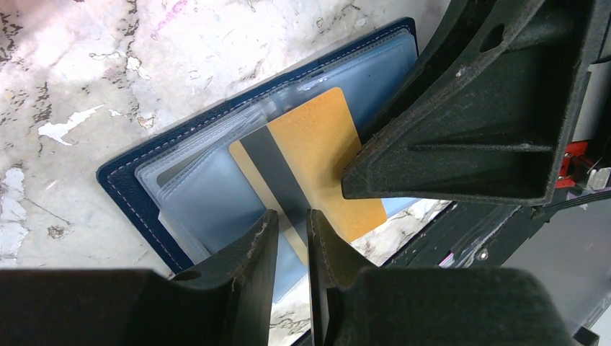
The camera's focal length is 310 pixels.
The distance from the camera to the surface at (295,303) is 7.5 inches.
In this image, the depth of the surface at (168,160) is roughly 4.7 inches.
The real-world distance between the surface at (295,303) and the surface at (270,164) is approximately 3.9 inches.
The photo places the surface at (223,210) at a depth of 5.3 inches.
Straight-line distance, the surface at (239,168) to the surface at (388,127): 2.6 inches.
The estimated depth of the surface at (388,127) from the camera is 5.1 inches.
